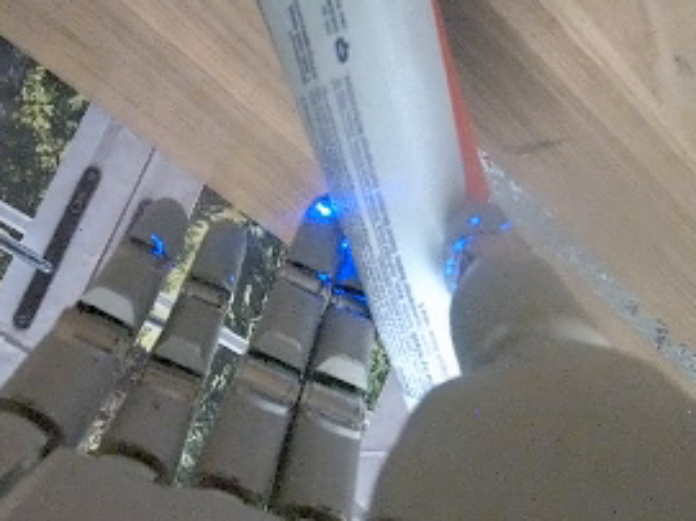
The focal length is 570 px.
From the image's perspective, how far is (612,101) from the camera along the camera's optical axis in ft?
0.640

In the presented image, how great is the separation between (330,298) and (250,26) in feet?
0.489

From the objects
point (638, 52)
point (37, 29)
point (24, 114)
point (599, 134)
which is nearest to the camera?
point (638, 52)

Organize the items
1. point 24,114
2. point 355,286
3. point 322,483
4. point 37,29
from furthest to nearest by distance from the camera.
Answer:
point 24,114 > point 37,29 > point 355,286 > point 322,483

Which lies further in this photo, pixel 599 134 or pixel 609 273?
pixel 609 273

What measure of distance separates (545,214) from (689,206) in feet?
0.184

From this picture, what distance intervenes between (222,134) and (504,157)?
185mm

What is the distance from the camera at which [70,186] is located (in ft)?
1.366

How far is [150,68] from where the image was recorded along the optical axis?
33.0 centimetres

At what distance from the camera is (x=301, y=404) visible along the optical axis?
124 mm

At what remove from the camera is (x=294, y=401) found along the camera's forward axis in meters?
0.123

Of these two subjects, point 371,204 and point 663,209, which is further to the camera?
point 663,209

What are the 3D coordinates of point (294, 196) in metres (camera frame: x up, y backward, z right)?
(0.037, -0.392, -0.038)

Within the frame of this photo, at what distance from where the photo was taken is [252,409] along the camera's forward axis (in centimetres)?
11.8

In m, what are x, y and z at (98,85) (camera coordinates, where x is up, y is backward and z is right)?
(0.107, -0.389, -0.170)

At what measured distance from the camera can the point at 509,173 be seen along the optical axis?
0.252m

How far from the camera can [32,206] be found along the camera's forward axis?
0.403 m

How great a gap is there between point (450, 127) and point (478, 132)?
0.391ft

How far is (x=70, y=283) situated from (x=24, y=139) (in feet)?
0.326

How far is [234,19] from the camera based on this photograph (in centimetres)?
25.0

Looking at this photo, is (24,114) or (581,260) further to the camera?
(24,114)

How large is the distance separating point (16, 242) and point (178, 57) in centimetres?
19.6

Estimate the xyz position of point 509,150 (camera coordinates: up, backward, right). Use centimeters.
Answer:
(3.7, -24.0, 6.0)
